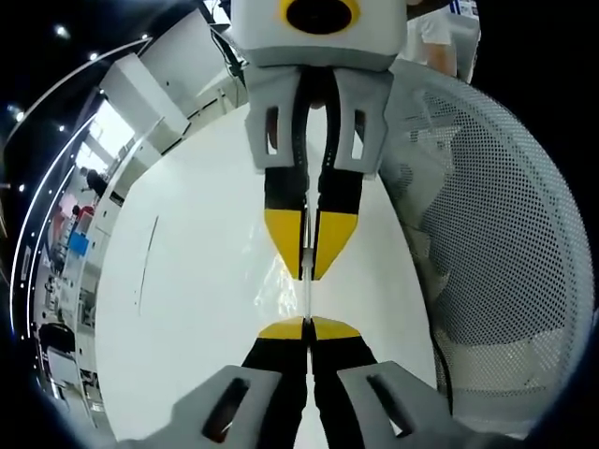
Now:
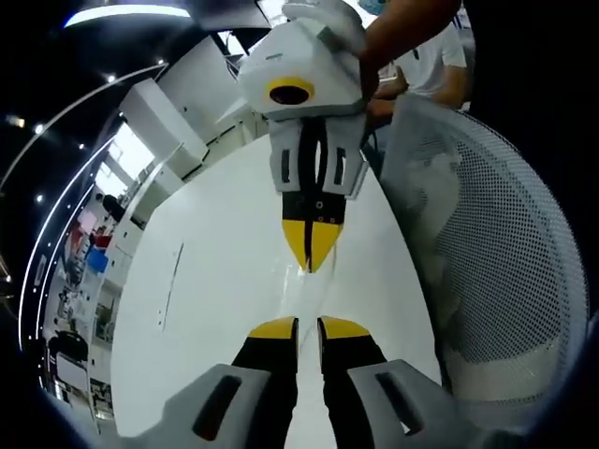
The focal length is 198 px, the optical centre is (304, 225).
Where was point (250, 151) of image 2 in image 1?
[230, 118]
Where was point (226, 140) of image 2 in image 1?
[207, 113]
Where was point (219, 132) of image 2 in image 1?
[201, 105]
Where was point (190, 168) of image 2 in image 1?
[170, 143]
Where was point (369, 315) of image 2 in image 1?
[352, 292]
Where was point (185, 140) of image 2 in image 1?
[166, 114]
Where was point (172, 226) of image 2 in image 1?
[148, 201]
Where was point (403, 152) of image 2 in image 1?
[393, 121]
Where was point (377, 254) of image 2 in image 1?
[361, 226]
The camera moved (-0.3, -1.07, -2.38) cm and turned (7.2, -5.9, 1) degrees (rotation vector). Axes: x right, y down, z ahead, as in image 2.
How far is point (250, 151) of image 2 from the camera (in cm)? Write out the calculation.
Same point in image 1: (230, 118)
Lens distortion: too large to triangulate
Depth by eye ≈ 71.5 cm
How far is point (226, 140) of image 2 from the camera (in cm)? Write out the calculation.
Same point in image 1: (207, 113)
Lens distortion: too large to triangulate
Depth by eye ≈ 375.0 cm
